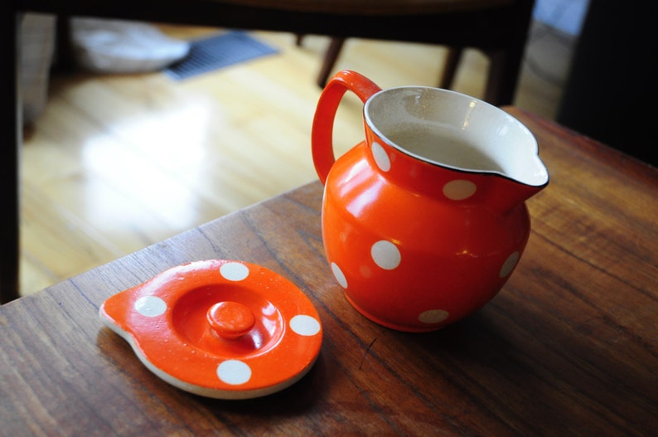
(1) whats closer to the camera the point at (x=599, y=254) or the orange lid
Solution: orange lid
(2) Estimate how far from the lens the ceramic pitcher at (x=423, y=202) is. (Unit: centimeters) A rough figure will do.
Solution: 62
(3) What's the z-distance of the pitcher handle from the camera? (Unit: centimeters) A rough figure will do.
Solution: 69
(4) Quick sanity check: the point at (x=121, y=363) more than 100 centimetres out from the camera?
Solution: no
